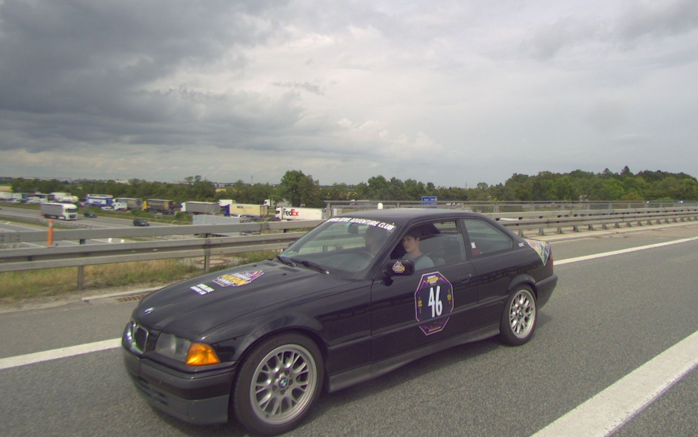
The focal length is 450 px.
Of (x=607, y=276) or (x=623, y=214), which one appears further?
(x=623, y=214)

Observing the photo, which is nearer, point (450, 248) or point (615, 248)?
point (450, 248)

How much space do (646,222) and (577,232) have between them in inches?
332

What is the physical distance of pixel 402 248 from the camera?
4890 millimetres

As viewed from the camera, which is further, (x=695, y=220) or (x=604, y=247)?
(x=695, y=220)

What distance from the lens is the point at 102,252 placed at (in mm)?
7333

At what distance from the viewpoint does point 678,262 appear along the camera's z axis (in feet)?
31.7

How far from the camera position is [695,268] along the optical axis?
8.94 metres

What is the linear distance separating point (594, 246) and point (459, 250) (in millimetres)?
9508

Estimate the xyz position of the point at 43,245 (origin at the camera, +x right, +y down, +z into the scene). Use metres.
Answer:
(-4.42, 0.37, 6.89)

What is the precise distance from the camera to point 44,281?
26.3ft

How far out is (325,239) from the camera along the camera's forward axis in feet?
15.6

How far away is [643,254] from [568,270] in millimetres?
3727

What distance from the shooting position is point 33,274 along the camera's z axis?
853cm

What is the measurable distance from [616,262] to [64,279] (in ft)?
35.1

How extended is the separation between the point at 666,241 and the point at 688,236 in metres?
2.67

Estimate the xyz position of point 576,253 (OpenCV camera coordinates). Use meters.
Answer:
(5.73, 0.84, 11.10)

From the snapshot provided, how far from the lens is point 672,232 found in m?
17.4

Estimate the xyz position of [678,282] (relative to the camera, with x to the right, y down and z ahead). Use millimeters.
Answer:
(5649, 1057, 7485)

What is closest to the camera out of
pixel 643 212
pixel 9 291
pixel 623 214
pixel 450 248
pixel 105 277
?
pixel 450 248

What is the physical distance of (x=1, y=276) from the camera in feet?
26.0

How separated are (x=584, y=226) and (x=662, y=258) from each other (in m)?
8.66

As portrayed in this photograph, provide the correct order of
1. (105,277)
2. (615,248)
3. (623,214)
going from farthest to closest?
(623,214)
(615,248)
(105,277)
